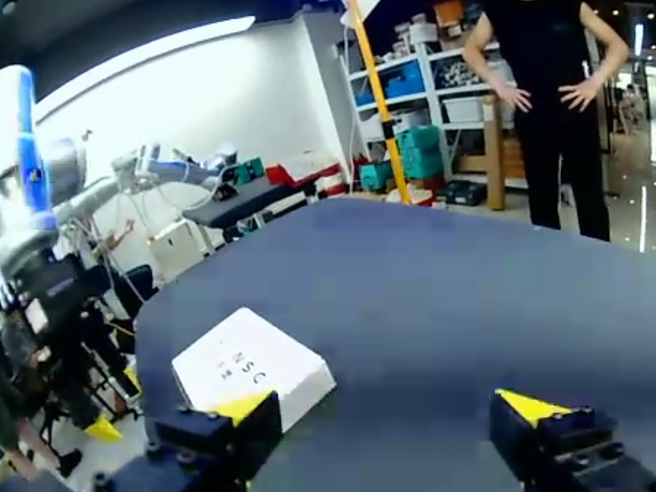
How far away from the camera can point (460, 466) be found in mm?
181

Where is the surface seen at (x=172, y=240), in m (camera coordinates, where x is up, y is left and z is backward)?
(0.081, 1.522, -2.711)

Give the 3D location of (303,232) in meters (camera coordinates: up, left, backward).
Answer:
(0.036, 0.063, -0.800)

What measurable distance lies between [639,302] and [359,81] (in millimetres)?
3733

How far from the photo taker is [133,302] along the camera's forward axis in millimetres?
1847

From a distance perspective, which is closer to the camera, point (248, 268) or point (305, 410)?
point (305, 410)

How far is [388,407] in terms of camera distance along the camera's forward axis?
262mm

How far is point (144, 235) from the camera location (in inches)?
111.61

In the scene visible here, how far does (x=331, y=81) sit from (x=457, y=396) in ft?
12.728

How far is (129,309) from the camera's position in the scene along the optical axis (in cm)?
179.9

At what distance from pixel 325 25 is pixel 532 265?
402.6 cm

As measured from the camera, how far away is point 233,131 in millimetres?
3225

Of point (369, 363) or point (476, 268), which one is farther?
point (476, 268)

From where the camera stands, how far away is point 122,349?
1469mm

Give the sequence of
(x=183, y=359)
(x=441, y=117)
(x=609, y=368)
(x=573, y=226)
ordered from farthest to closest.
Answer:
1. (x=441, y=117)
2. (x=573, y=226)
3. (x=183, y=359)
4. (x=609, y=368)

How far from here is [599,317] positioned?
0.243m

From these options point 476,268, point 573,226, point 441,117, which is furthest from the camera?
point 441,117

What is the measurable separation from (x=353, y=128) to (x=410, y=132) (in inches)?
51.11

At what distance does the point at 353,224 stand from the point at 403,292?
33.0 cm

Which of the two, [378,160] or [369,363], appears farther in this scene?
[378,160]

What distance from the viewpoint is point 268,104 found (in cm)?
337.5

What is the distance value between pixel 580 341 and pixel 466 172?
2.928 meters

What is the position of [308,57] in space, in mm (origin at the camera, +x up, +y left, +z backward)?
(2347, 342, -3322)
